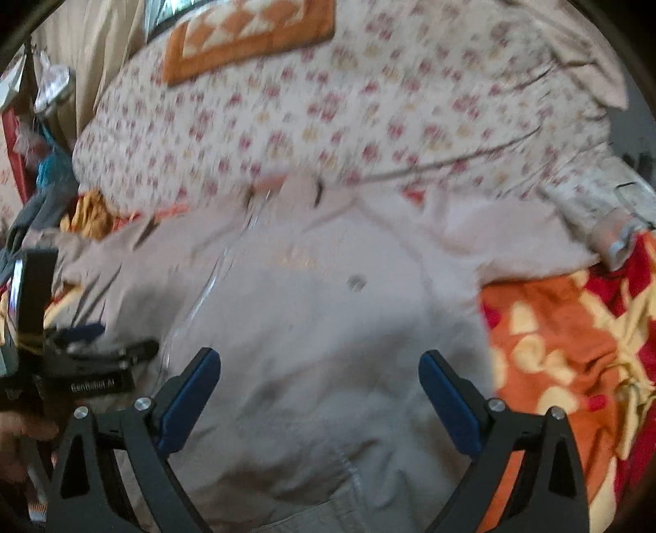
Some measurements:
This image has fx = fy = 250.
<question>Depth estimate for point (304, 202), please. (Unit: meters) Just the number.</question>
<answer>0.334</answer>
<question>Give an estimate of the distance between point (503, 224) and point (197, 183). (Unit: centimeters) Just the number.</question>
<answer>50.1</answer>
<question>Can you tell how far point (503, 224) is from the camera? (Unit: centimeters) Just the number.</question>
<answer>21.6</answer>
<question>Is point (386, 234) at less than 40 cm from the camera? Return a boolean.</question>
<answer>true</answer>
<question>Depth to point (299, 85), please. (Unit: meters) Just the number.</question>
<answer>0.357</answer>
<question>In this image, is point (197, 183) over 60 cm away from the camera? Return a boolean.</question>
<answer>false</answer>
